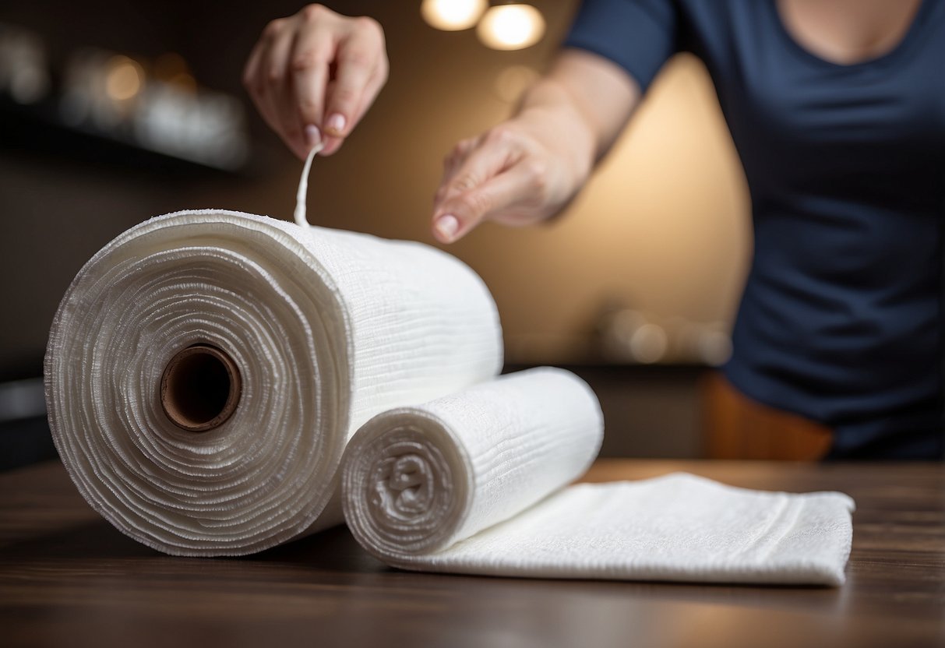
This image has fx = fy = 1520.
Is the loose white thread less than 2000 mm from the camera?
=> Yes
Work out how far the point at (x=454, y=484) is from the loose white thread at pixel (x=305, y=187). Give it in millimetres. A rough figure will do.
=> 249 mm
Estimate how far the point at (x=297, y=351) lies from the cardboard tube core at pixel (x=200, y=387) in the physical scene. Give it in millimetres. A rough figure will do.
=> 103 mm
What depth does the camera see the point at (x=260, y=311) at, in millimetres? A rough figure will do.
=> 911 mm
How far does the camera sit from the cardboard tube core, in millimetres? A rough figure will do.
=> 978 mm
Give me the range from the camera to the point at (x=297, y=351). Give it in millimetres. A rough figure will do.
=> 907 mm
